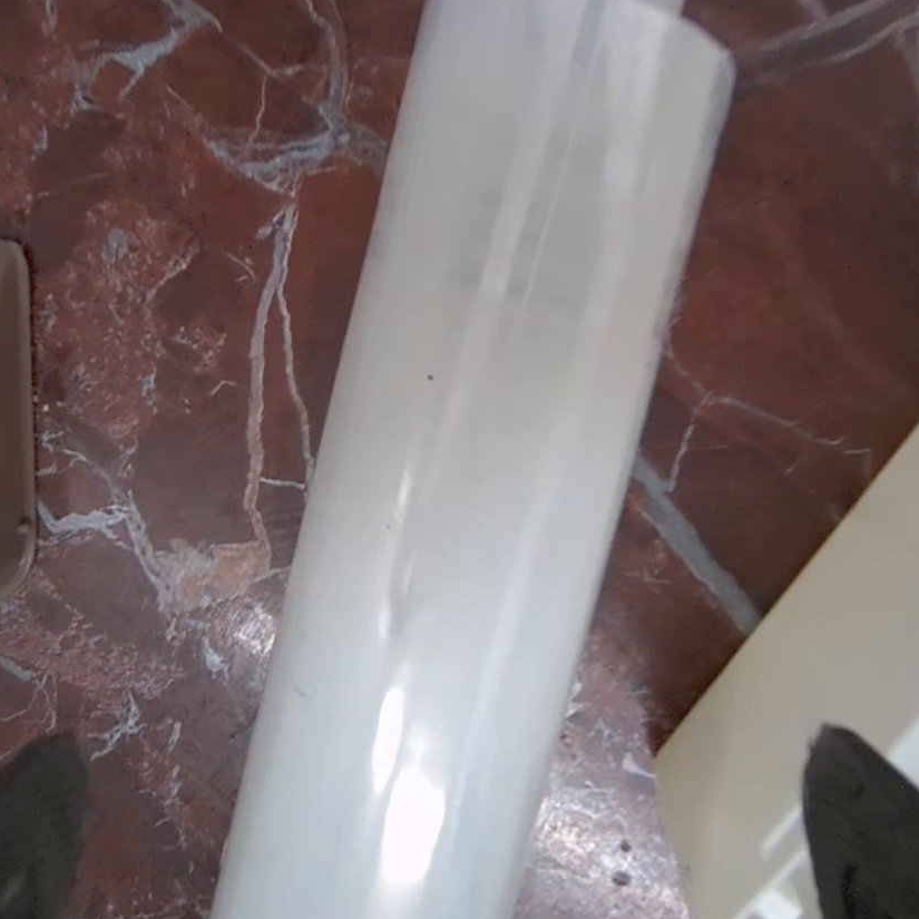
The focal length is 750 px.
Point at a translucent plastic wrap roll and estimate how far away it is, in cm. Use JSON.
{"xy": [565, 90], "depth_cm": 13.5}
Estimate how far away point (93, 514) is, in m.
0.213
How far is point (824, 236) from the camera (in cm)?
19.2
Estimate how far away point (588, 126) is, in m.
0.136
